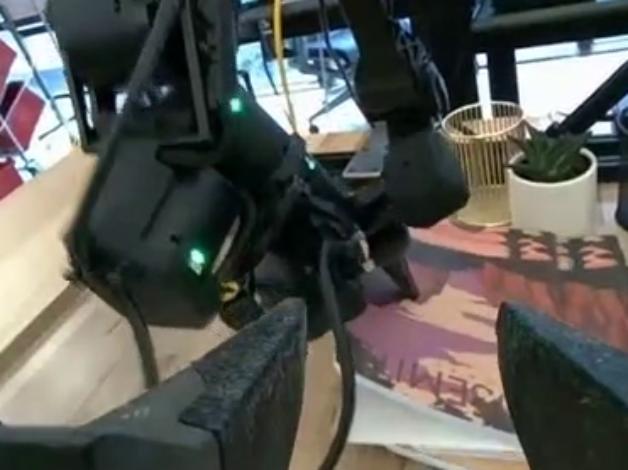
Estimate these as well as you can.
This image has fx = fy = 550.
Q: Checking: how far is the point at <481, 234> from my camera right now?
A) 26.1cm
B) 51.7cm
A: B) 51.7cm
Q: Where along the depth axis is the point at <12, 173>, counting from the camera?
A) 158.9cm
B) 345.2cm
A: B) 345.2cm
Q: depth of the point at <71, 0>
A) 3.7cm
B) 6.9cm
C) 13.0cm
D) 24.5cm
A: D) 24.5cm
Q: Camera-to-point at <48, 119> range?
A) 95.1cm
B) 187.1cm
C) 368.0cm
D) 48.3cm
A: C) 368.0cm
